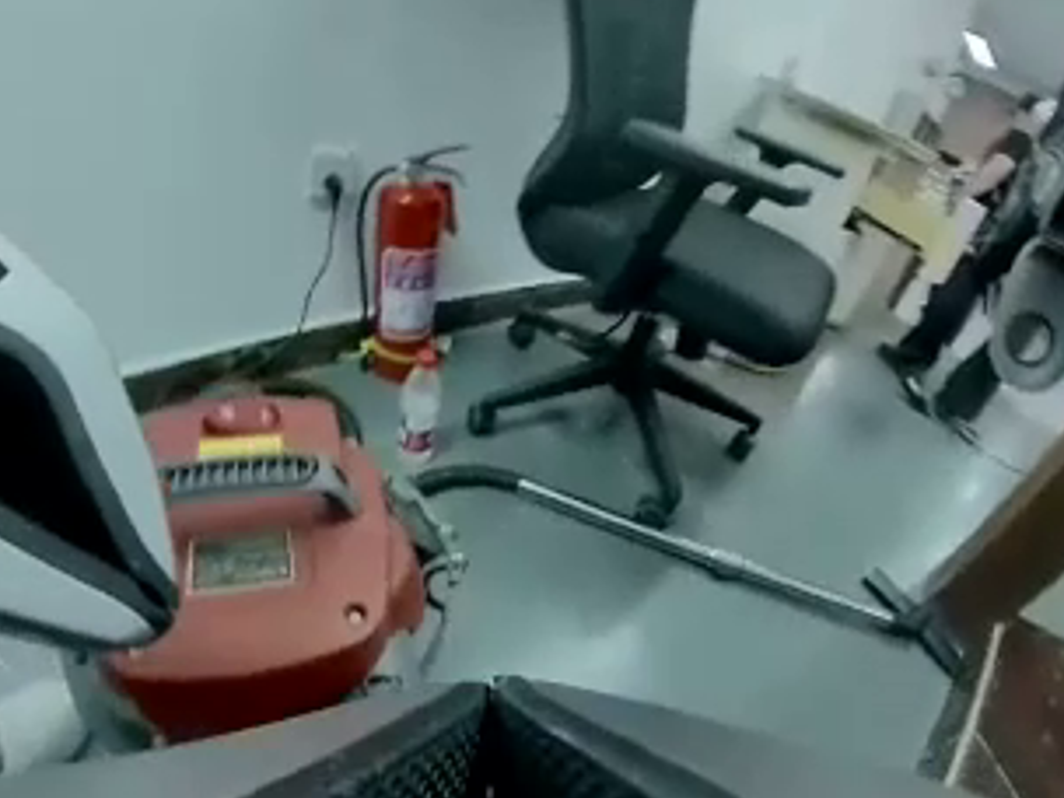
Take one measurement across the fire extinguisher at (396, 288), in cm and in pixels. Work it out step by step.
Actual size ≈ 46.3 cm
Endpoints: (382, 374), (418, 156)
Apparent size = √((418 - 382)² + (374 - 156)²) = 221 px
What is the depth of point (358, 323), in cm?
116.8
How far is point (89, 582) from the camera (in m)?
0.107
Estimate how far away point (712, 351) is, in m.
1.514
